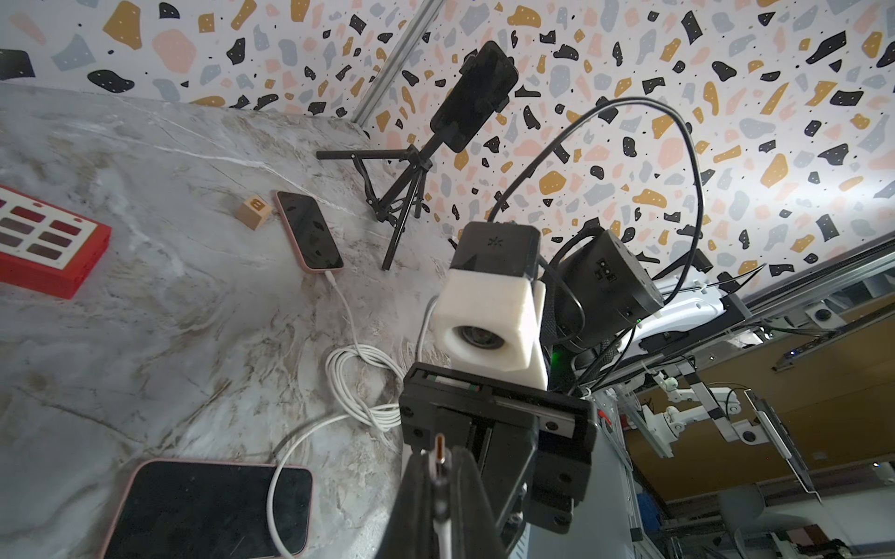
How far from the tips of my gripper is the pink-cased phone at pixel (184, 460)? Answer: 29.3 cm
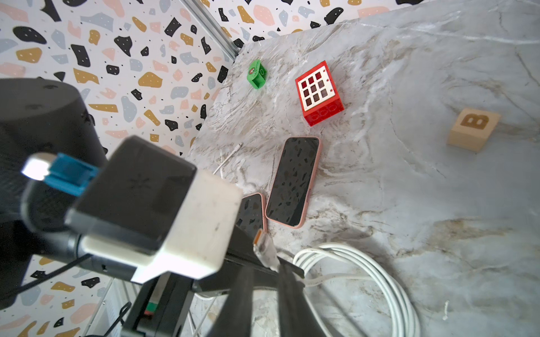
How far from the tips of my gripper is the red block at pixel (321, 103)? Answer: 28.7 cm
